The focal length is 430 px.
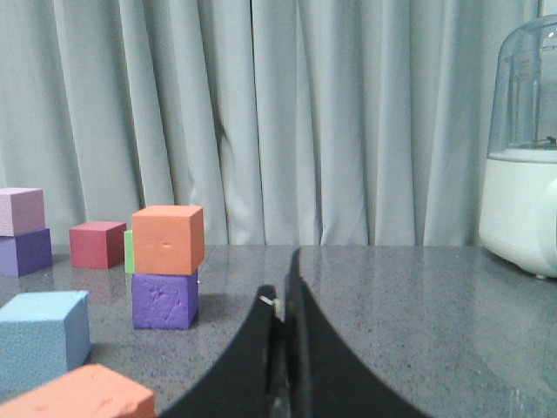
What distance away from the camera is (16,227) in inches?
24.07

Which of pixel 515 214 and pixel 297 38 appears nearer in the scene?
pixel 515 214

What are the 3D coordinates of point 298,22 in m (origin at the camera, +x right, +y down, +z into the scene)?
(0.040, -0.304, 0.741)

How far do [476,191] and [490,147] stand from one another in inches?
3.59

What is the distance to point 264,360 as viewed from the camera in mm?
77

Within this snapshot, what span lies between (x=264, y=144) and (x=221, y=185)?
113 mm

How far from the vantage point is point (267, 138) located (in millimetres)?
765

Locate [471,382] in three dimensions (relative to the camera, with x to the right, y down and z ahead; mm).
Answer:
(162, 152, 359)

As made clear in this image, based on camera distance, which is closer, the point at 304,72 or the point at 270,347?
the point at 270,347

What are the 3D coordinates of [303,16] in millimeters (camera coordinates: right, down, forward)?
(47, -313, 740)

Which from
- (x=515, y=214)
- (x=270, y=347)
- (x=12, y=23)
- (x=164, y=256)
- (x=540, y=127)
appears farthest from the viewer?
(x=12, y=23)

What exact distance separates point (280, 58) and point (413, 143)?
0.923 feet

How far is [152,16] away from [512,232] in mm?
680

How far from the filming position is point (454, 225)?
2.614 ft

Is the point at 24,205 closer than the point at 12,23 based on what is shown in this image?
Yes

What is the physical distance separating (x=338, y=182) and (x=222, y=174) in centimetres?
21.4

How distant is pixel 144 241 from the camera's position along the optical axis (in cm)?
44.1

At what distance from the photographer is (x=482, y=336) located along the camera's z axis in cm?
44.0

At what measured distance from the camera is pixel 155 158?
0.77 meters

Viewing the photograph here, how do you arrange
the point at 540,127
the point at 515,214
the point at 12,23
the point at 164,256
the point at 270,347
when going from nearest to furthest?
1. the point at 270,347
2. the point at 164,256
3. the point at 515,214
4. the point at 540,127
5. the point at 12,23

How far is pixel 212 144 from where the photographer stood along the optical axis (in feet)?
2.55

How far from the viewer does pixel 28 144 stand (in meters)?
0.78

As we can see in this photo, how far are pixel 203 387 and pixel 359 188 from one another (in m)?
0.73
